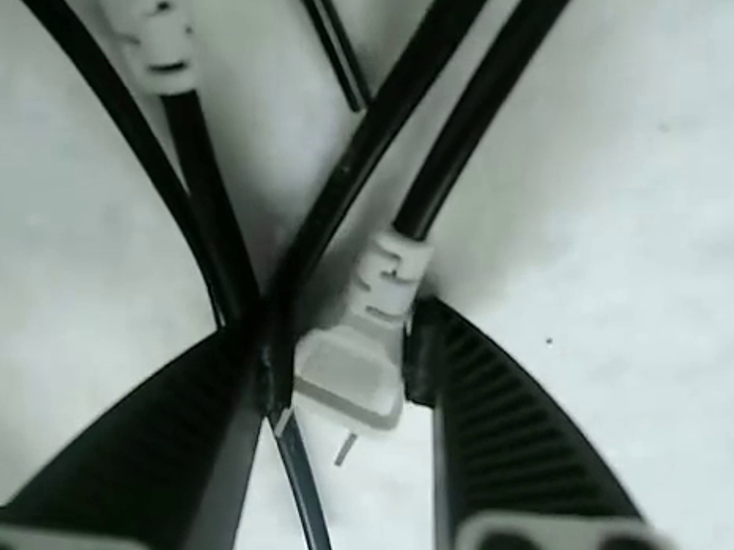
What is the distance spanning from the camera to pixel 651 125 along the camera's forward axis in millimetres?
94

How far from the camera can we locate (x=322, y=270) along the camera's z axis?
120 mm

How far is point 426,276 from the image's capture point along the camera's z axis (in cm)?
11.7

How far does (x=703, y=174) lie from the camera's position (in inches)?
3.86

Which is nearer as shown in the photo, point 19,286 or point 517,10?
point 517,10

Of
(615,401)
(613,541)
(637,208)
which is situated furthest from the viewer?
(615,401)

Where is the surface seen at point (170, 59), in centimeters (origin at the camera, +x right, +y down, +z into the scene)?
(-2.3, -2.6, 8.3)

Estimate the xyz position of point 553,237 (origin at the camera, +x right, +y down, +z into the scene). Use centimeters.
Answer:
(2.8, -0.6, 10.8)

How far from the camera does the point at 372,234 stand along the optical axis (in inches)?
4.44

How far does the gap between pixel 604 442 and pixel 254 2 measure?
0.326 ft

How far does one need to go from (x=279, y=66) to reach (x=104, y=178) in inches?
1.45

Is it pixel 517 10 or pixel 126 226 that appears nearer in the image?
pixel 517 10

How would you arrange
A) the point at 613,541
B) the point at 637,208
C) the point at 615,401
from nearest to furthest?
the point at 613,541 < the point at 637,208 < the point at 615,401

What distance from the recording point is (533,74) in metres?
0.091

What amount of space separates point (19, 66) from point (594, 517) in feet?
0.314

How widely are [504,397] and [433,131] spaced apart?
0.038 metres

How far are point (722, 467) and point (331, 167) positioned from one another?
92 millimetres

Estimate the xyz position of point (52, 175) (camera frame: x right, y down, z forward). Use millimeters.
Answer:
(-51, -16, 112)

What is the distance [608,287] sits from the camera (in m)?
0.113

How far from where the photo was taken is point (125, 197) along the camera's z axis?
0.373 feet

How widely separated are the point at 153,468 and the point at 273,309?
0.123ft

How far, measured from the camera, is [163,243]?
0.119m

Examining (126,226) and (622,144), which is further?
(126,226)
